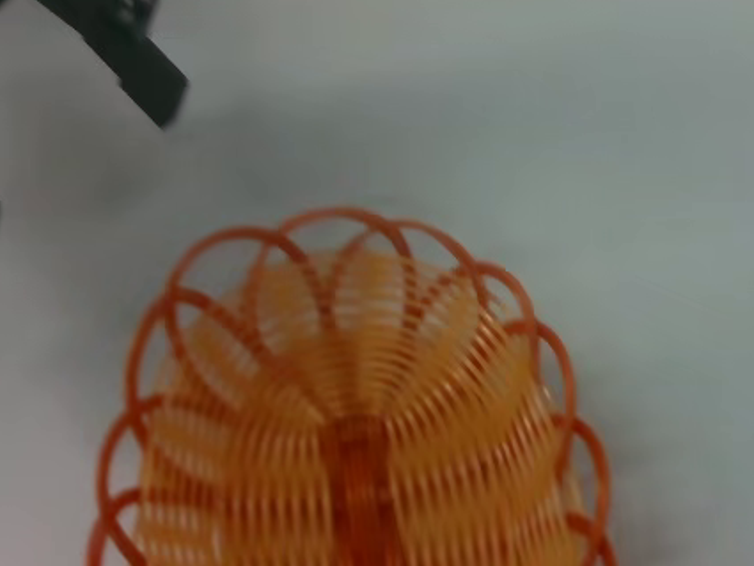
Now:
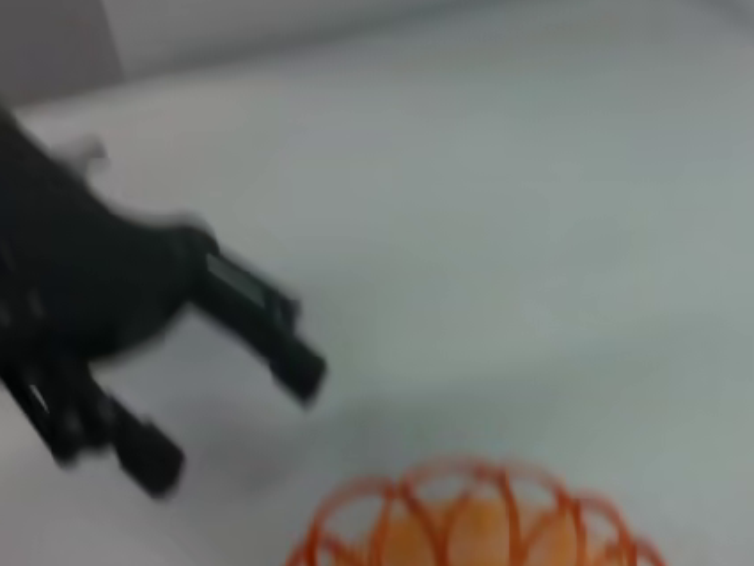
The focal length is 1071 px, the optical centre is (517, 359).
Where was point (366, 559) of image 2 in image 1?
[237, 311]
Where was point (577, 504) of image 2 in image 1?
[480, 268]
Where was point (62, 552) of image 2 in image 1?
out of view
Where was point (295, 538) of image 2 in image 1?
[167, 258]
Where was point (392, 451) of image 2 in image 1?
[283, 158]
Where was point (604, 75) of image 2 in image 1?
out of view
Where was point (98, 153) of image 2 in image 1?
out of view
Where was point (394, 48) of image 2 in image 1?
out of view
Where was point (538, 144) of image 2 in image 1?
out of view
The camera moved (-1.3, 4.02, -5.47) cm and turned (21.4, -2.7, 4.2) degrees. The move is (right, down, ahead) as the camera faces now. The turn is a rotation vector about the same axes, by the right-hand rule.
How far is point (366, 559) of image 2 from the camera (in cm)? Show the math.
Same point in image 1: (237, 311)
Lens distortion: small
Without the rotation = (237, 311) rotated by (-21.4, 2.7, -4.2) degrees = (288, 743)
Disparity in y = 743 - 559 = 184 px
Pixels from centre = 743 - 359 = 384 px
Depth = (focal length * move down - pixels from centre * move ahead) / disparity = (1071 * 4.02 - 384 * (-5.47)) / 184 = (4305.42 - (-2100.48)) / 184 = 6405.9 / 184 = 34.8 cm
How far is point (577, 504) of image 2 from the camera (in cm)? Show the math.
Same point in image 1: (480, 268)
Lens distortion: small
Without the rotation = (480, 268) rotated by (-21.4, 2.7, -4.2) degrees = (539, 678)
Disparity in y = 678 - 504 = 174 px
Pixels from centre = 678 - 359 = 319 px
Depth = (focal length * move down - pixels from centre * move ahead) / disparity = (1071 * 4.02 - 319 * (-5.47)) / 174 = (4305.42 - (-1744.93)) / 174 = 6050.35 / 174 = 34.8 cm
